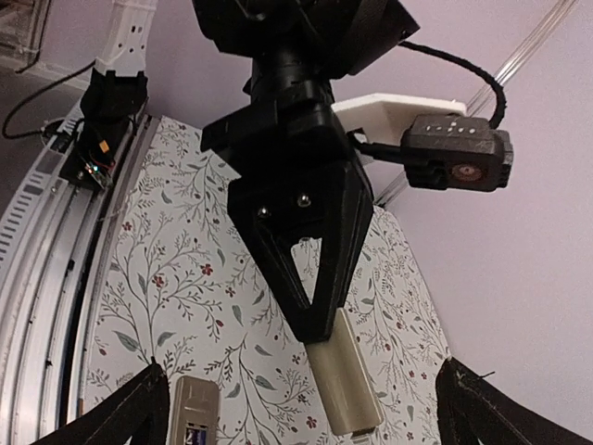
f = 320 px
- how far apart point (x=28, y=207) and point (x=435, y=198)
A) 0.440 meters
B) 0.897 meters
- B
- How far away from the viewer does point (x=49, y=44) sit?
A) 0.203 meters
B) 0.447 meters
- B
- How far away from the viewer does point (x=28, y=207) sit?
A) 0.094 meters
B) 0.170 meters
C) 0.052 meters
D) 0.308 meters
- D
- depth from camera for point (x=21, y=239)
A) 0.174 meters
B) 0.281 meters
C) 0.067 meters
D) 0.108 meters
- B
